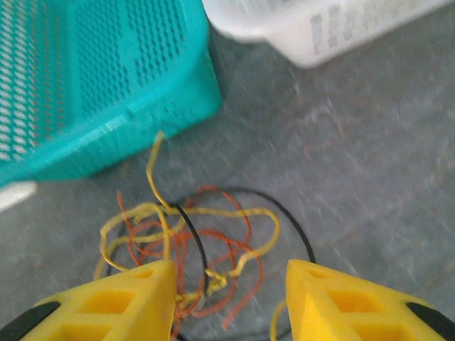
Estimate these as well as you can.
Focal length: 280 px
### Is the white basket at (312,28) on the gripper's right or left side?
right

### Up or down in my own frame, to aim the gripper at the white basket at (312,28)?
up

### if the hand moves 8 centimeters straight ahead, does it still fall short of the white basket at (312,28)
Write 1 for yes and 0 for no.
1

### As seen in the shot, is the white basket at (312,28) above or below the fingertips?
above

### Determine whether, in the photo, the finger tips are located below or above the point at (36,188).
below

